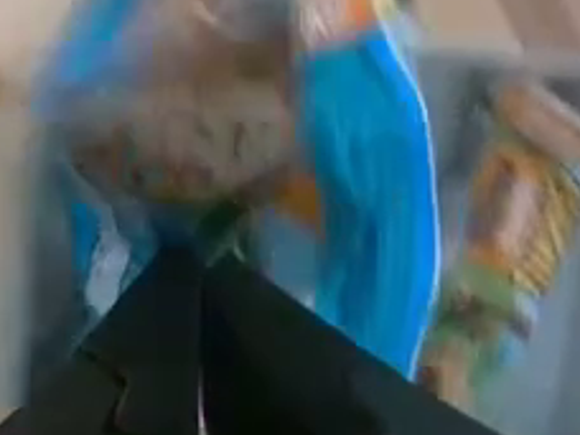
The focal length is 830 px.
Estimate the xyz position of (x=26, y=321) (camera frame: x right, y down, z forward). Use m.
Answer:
(-0.061, 0.025, 0.189)

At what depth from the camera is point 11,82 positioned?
0.576ft

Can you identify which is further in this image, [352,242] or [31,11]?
[31,11]

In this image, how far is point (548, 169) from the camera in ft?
0.78

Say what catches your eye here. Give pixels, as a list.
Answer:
- blue-and-white wrapped granola bar (227,110)

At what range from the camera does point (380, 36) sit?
0.14 m

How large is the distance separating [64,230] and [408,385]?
5.11 inches

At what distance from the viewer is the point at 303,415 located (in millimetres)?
67

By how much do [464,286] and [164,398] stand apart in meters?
0.17

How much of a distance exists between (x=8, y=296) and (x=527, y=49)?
0.16m

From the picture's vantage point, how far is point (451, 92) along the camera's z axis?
23.4 cm

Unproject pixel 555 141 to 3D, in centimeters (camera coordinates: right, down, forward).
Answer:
(6.9, -2.1, 24.0)

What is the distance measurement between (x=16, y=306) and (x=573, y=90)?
169mm

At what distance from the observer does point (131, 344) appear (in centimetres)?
7.6

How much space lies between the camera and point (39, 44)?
17.7 cm

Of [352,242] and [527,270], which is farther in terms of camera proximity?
[527,270]

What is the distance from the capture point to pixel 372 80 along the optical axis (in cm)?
13.4
